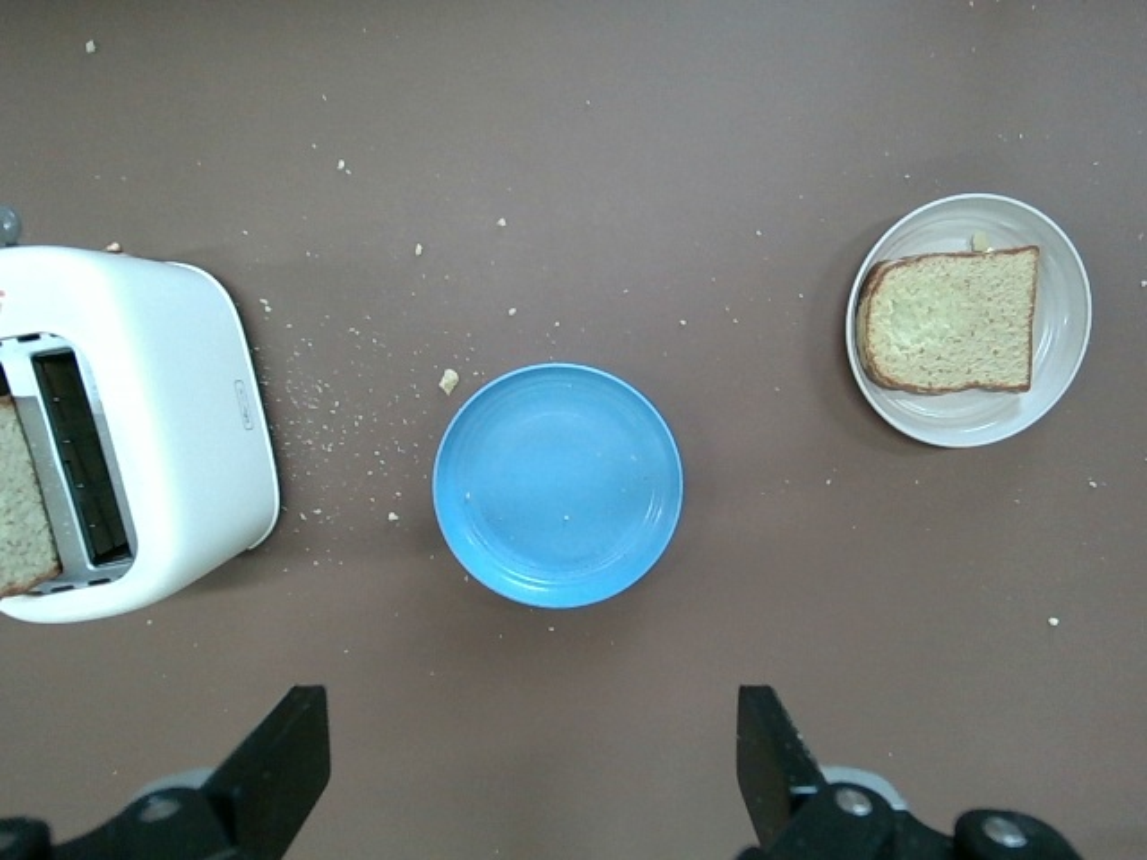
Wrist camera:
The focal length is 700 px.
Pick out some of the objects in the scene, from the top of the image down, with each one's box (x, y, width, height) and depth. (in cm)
1. white plate: [846, 194, 245, 254], 55.3 cm
2. bread slice: [857, 245, 182, 149], 54.3 cm
3. white toaster: [0, 247, 280, 375], 40.0 cm
4. blue plate: [434, 364, 249, 243], 57.0 cm
5. bread slice: [0, 396, 61, 202], 39.2 cm

